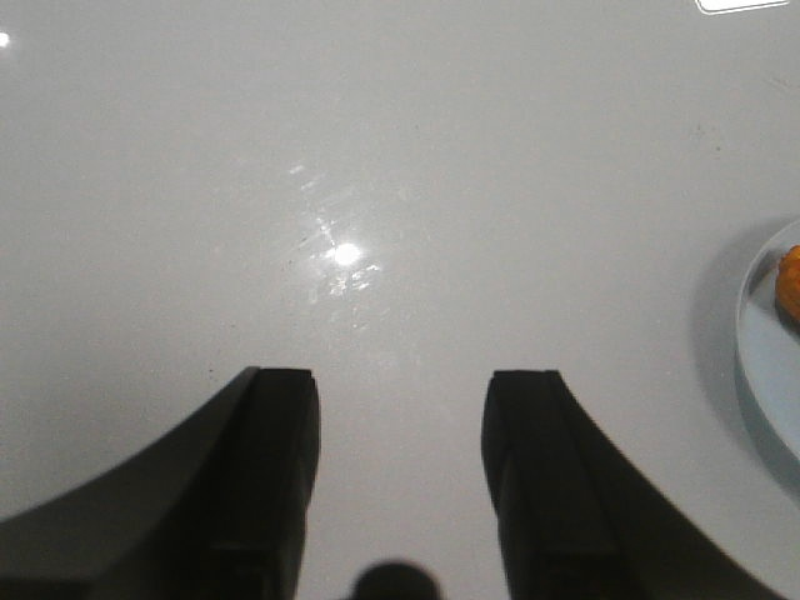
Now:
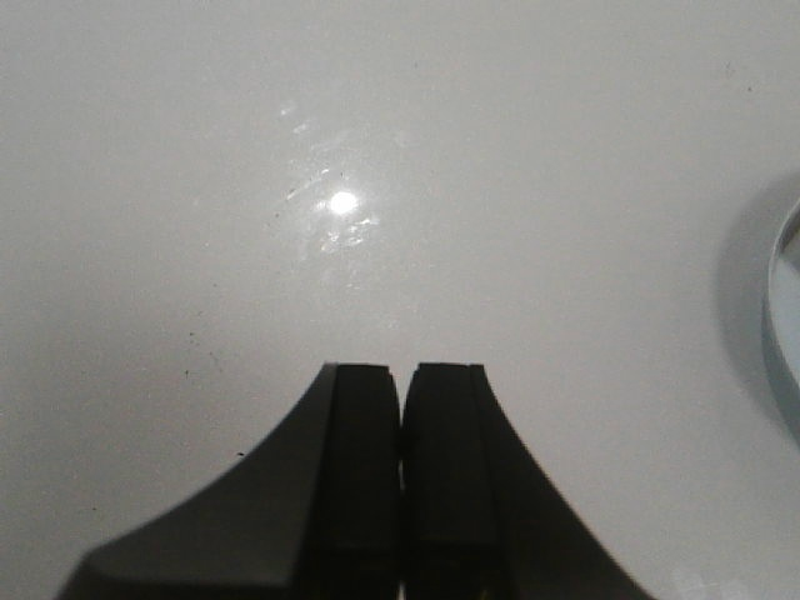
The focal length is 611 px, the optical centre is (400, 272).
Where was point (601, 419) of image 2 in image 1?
hidden
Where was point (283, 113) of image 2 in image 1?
[296, 170]
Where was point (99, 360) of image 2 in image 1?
[124, 395]
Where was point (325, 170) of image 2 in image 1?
[334, 221]
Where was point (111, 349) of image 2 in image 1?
[136, 385]
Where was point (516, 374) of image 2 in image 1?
hidden
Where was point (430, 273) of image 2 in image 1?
[430, 314]
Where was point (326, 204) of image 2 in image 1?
[335, 251]
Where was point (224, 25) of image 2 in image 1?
[243, 92]
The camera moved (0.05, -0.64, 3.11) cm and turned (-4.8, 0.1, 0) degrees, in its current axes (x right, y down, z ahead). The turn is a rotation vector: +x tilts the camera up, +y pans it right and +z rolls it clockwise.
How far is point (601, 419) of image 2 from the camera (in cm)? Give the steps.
Same point in image 1: hidden, so can't triangulate
Depth ≈ 30.4 cm
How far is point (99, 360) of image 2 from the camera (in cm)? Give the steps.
Same point in image 1: (124, 395)
Lens distortion: small
With the camera's turn undone = (124, 395) rotated by (4.8, -0.1, 0) degrees = (126, 343)
Disparity in x = 126 - 99 = 27 px
Pixels from centre = 126 - 400 = -274 px
Depth = (focal length * move right - pixels from centre * move ahead) / disparity = (611 * 0.05 - (-274) * 3.11) / 27 = (30.55 - (-852.14)) / 27 = 882.69 / 27 = 32.7 cm
